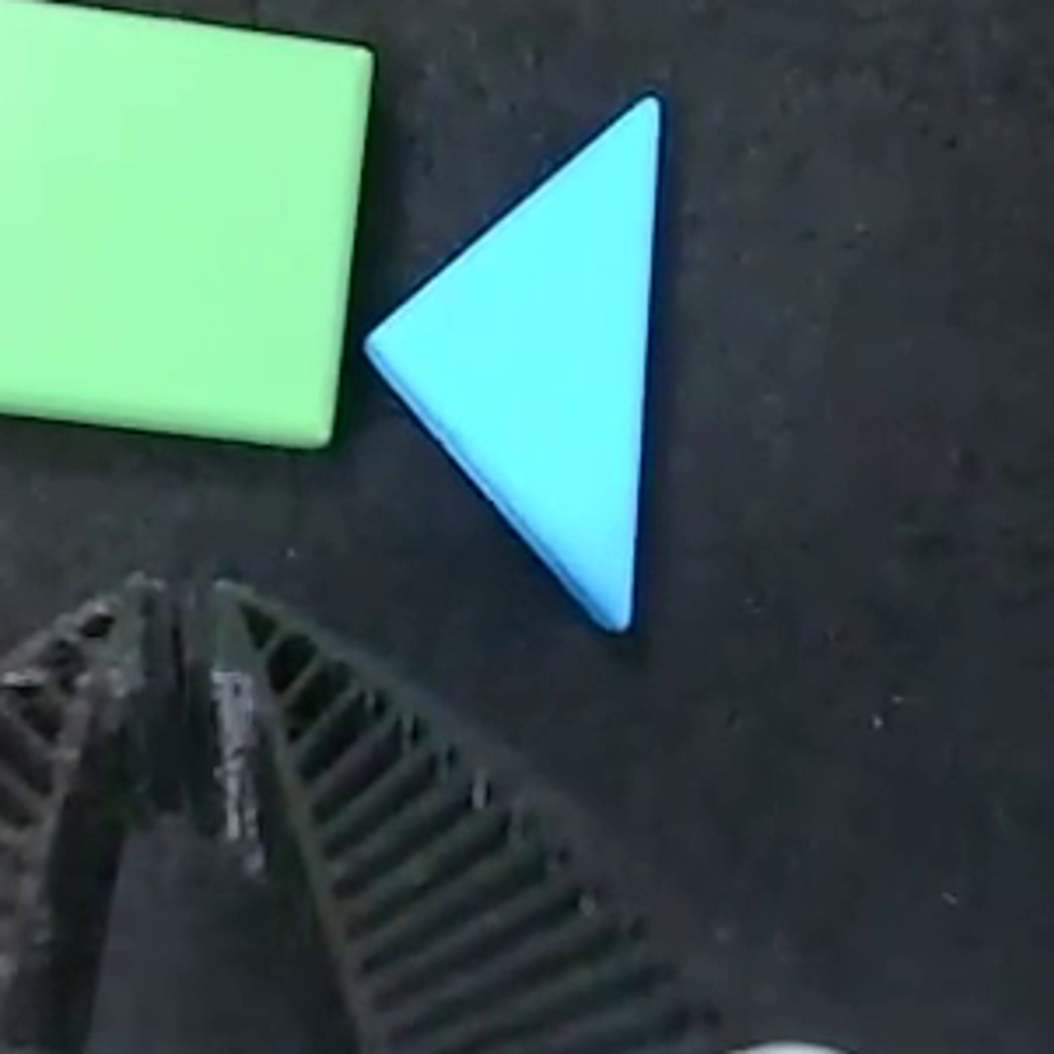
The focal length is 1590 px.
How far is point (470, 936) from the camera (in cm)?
9.3
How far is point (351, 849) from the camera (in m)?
0.102
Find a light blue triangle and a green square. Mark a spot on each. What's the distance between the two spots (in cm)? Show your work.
Light blue triangle: pixel (555, 358), depth ~ 14.5 cm
Green square: pixel (145, 218), depth ~ 14.2 cm
Gap across the image ~ 3.9 cm
Depth gap = 14.5 - 14.2 = 0.3 cm
Straight-line distance = sqrt(gap across the image**2 + depth gap**2) = sqrt(3.9**2 + 0.3**2) = 3.9 cm
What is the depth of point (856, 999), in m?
0.152
